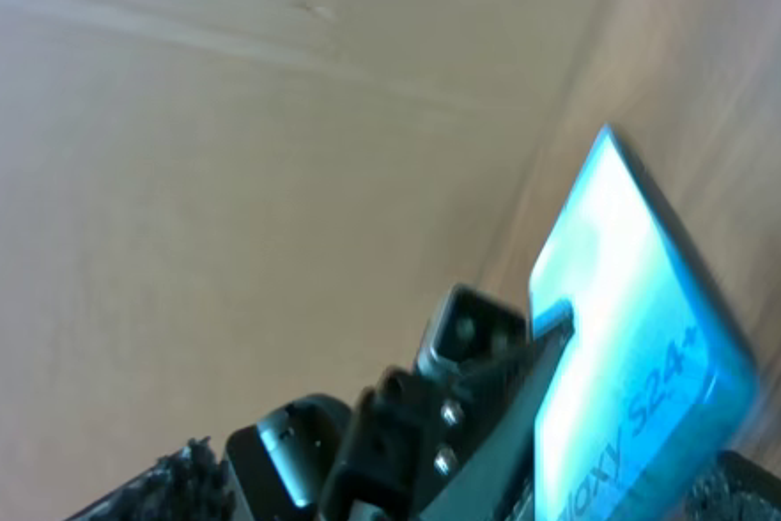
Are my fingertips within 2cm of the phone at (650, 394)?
No.
